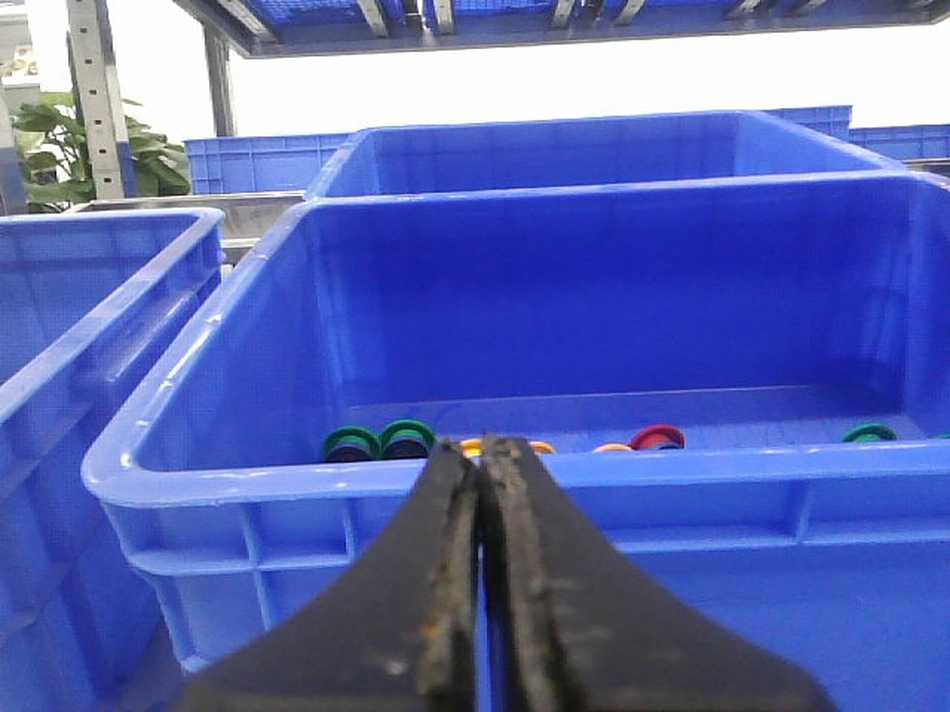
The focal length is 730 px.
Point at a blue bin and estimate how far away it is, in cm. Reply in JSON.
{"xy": [720, 144], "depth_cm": 75.7}
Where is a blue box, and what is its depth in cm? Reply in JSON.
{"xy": [70, 619], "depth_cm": 28.7}
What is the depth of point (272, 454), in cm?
36.6
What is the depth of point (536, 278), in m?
0.506
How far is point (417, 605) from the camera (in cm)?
6.7
